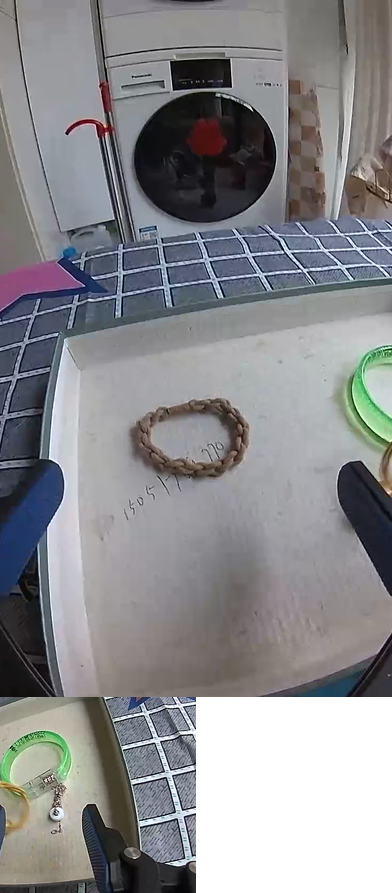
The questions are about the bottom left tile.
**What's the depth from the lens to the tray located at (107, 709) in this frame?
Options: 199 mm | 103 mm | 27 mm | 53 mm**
199 mm

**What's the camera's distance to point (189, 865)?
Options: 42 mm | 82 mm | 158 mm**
82 mm

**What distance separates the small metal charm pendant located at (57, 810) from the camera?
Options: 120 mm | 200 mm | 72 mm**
200 mm

